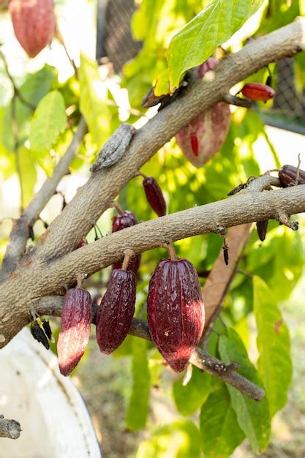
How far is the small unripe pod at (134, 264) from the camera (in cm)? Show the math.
Edge pixels: (133, 214), (135, 276)
True size ≈ 8.5 cm
Apparent size = √((135 − 133)² + (276 − 214)²) = 62 px
Focal length ≈ 530 px
Depth = focal length × true size ÷ apparent size = 530 × 8.5 ÷ 62 = 72.7 cm
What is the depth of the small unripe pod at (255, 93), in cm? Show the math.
Edge pixels: (240, 90), (274, 93)
True size ≈ 5.2 cm
Apparent size = √((274 − 240)² + (93 − 90)²) = 34 px
Depth = focal length × true size ÷ apparent size = 530 × 5.2 ÷ 34 = 81.1 cm
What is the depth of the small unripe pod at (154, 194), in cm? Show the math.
Edge pixels: (147, 176), (161, 216)
True size ≈ 6.2 cm
Apparent size = √((161 − 147)² + (216 − 176)²) = 42 px
Depth = focal length × true size ÷ apparent size = 530 × 6.2 ÷ 42 = 78.2 cm
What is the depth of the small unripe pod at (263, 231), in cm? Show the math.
Edge pixels: (264, 220), (261, 241)
True size ≈ 2.6 cm
Apparent size = √((264 − 261)² + (241 − 220)²) = 21 px
Depth = focal length × true size ÷ apparent size = 530 × 2.6 ÷ 21 = 65.6 cm
